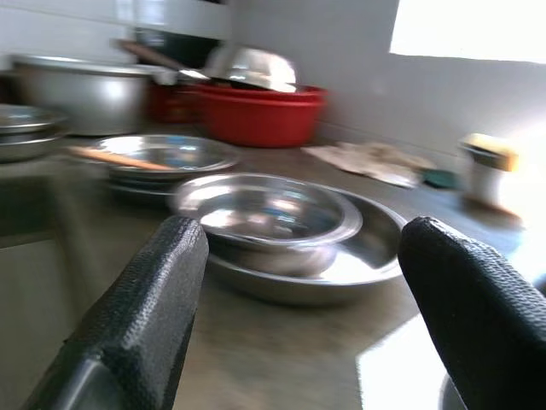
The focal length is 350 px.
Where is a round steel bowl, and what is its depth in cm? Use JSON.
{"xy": [262, 213], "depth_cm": 31.9}
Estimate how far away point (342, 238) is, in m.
0.244
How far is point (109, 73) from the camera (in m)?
0.558
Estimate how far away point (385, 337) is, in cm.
21.5
